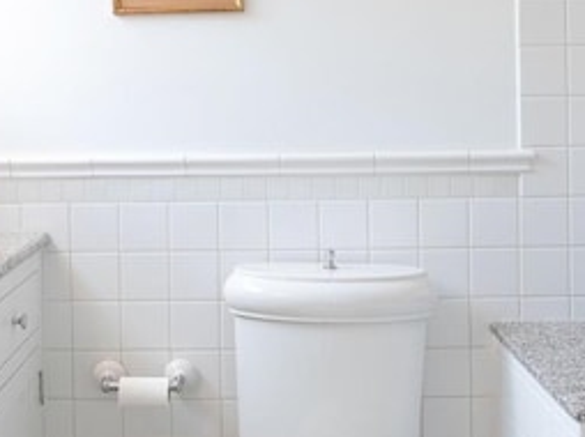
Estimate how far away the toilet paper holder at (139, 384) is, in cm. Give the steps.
Edges: (95, 382), (197, 379)
Real span ≈ 21.6 cm
Span in the image = sqrt((197 - 95)^2 + (382 - 379)^2) = 102 px
Focal length ≈ 910 px
Distance from the camera = focal length * real span / span in the image = 910 * 21.6 / 102 = 192.7 cm
